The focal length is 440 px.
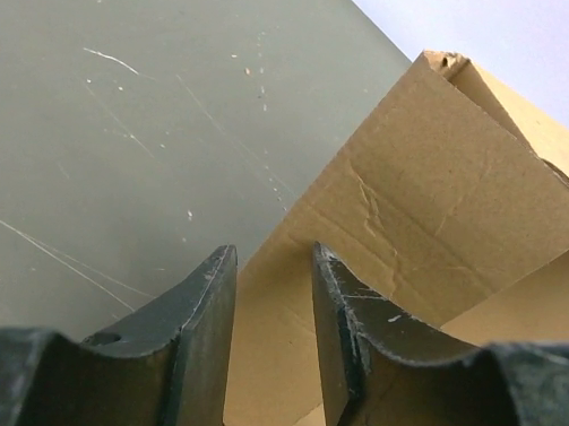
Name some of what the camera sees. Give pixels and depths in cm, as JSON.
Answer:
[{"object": "paper box", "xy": [411, 210], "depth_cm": 14.3}, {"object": "grey table", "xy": [72, 96], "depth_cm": 27.6}]

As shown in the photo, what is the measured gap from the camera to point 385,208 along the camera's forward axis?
145mm

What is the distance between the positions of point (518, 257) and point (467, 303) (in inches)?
0.92

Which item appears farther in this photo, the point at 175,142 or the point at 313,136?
the point at 313,136

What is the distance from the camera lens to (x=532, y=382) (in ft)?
0.107

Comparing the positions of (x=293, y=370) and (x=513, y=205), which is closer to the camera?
(x=513, y=205)

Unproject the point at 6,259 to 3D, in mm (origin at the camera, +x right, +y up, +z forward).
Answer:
(-133, -22, 206)

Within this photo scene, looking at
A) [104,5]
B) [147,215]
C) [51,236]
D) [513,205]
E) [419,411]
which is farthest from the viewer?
[104,5]

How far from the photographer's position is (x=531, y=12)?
22.63 inches

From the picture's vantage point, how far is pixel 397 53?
0.618 metres

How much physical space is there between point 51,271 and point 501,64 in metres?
0.629

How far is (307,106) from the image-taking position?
0.420m

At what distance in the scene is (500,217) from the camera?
0.453ft

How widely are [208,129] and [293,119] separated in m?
0.096

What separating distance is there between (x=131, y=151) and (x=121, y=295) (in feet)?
0.321

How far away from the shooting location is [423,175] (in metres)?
0.137

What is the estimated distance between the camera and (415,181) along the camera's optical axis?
13.9cm

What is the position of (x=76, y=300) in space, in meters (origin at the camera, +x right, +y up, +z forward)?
(-0.103, -0.043, 0.215)
